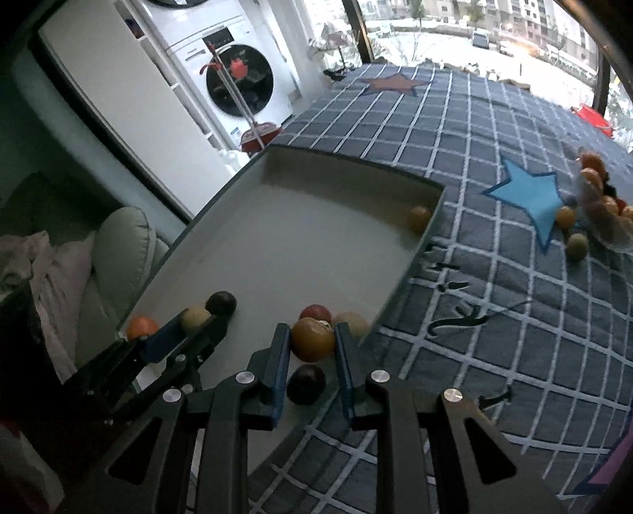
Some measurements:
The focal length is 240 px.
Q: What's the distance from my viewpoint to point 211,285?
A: 223 mm.
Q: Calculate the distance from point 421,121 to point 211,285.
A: 330 mm.
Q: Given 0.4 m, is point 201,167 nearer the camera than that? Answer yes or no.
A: No.
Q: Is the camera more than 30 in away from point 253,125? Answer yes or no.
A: Yes.
